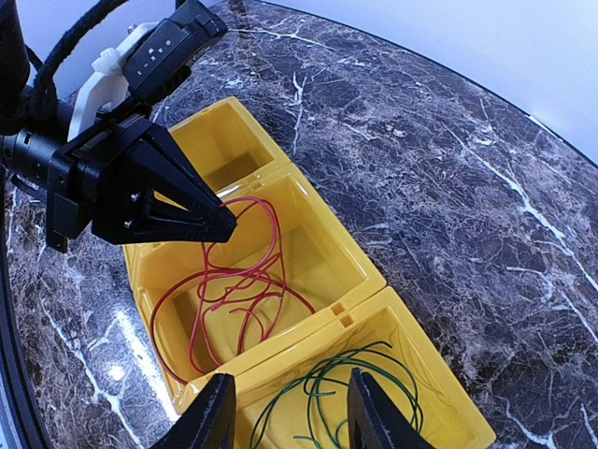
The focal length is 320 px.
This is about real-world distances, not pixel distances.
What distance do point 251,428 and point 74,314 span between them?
0.785 feet

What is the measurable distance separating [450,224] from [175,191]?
0.25 metres

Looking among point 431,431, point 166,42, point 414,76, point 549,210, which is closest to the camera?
point 166,42

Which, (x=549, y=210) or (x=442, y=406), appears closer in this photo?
(x=442, y=406)

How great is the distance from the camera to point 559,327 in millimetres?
211

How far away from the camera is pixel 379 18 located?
47.2 cm

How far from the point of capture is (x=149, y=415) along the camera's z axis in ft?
0.77

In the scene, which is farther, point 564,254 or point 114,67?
point 564,254

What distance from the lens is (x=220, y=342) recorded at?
26.0 cm

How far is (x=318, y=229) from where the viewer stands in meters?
0.24

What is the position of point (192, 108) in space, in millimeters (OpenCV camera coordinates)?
(-145, -173, 441)

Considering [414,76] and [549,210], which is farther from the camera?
[414,76]

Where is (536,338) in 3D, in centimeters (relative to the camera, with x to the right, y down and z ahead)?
(21.7, 9.9, 21.3)

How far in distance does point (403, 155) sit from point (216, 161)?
0.685 ft

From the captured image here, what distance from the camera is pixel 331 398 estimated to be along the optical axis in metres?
0.22

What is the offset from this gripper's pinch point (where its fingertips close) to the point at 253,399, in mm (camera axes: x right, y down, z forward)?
(-28, 78, 121)

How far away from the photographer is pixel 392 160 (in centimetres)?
33.2

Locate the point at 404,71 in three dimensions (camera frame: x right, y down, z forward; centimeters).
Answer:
(16.6, -22.4, 41.1)

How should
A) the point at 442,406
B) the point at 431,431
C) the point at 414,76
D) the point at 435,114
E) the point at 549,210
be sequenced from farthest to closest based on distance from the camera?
1. the point at 414,76
2. the point at 435,114
3. the point at 549,210
4. the point at 431,431
5. the point at 442,406

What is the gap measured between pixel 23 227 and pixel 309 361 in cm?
49.1

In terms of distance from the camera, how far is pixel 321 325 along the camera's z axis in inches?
7.19

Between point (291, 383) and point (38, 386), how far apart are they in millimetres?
301

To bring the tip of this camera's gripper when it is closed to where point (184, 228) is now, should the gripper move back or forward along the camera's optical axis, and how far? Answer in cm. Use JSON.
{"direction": "forward", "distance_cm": 9.5}

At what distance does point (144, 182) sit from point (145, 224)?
0.03m

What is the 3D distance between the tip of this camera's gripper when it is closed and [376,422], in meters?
0.04

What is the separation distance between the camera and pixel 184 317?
276 mm

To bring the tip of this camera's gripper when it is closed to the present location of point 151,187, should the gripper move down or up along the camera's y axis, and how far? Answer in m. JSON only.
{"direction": "up", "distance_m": 0.072}
